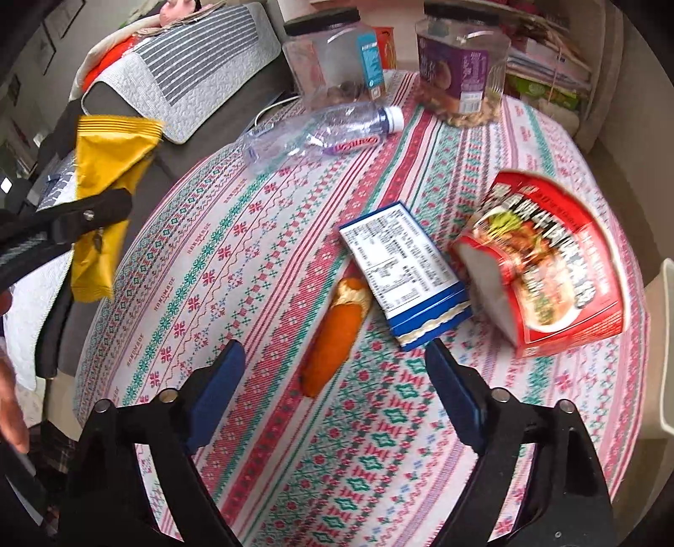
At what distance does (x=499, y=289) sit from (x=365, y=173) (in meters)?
0.18

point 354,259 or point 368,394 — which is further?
point 354,259

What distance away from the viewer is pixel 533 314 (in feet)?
0.34

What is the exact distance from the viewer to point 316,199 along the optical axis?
243mm

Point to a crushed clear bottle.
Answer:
(320, 129)

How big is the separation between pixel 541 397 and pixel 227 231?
314 millimetres

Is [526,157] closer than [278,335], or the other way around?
[278,335]

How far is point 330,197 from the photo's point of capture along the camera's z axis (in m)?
0.24

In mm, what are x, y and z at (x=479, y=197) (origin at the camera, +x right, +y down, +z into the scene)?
(134, -73, 212)

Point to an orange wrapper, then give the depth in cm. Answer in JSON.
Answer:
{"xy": [334, 332], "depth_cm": 16.4}

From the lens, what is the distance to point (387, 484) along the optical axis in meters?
0.12

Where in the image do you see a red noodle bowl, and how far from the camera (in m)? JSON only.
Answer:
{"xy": [548, 260], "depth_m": 0.104}

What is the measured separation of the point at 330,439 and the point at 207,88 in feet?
2.77

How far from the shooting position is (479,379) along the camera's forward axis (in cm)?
7.5

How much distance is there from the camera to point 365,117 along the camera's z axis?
0.788 feet

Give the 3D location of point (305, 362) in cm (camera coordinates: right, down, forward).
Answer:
(-2.3, 6.2, 17.6)

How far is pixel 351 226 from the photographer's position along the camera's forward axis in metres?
0.20

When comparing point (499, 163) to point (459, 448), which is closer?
point (459, 448)

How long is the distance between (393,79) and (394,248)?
34.7 centimetres

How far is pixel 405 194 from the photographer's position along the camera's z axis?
228mm

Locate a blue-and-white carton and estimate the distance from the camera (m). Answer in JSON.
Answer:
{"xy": [405, 268], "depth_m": 0.172}
